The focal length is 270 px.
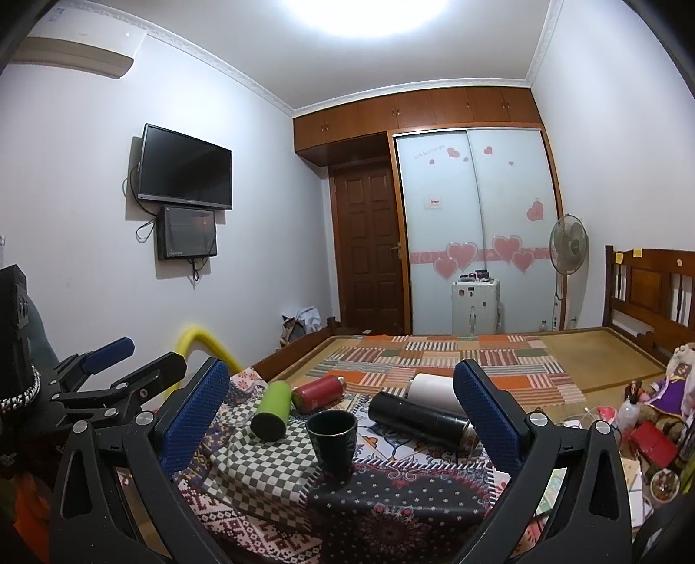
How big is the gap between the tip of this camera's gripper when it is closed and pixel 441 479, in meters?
0.326

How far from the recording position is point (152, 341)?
1.150 meters

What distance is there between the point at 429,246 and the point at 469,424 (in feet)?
6.952

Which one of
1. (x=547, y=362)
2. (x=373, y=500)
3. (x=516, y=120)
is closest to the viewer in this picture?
(x=373, y=500)

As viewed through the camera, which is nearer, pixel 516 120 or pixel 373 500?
pixel 373 500

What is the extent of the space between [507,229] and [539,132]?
1076 mm

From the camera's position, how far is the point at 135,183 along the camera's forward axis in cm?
102.8

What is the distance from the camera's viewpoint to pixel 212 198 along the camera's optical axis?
1490 millimetres

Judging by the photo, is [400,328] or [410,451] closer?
[410,451]

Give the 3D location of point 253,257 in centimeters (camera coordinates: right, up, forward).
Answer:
(-66.6, 23.3, 201.0)

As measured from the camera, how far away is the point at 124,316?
100.2cm

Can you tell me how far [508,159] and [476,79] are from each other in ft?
2.895

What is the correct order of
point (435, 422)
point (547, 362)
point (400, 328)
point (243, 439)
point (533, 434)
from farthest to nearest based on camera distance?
1. point (400, 328)
2. point (547, 362)
3. point (243, 439)
4. point (435, 422)
5. point (533, 434)

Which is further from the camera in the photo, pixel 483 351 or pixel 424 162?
pixel 424 162

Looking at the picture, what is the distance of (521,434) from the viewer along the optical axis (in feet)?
0.216

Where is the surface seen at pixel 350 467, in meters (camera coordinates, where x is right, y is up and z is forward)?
(0.017, -0.280, 0.350)

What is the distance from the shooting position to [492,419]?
82 mm

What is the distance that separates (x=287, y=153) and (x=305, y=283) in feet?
4.508

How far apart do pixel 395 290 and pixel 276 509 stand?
2.839 m

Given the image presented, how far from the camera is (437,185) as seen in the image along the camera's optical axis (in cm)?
217.6

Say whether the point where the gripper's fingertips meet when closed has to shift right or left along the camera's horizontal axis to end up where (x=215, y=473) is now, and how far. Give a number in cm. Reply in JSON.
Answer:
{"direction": "left", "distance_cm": 22.2}

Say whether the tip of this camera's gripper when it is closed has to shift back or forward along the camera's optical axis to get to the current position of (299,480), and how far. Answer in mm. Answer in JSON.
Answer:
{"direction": "forward", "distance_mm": 194}

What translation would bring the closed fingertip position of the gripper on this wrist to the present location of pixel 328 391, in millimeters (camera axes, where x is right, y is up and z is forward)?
(-26, -192, 437)

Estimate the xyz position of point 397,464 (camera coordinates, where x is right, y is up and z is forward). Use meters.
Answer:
(0.089, -0.274, 0.346)

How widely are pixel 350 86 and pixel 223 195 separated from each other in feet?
5.514

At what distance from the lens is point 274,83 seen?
1896mm

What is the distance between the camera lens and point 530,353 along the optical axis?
41.28 inches
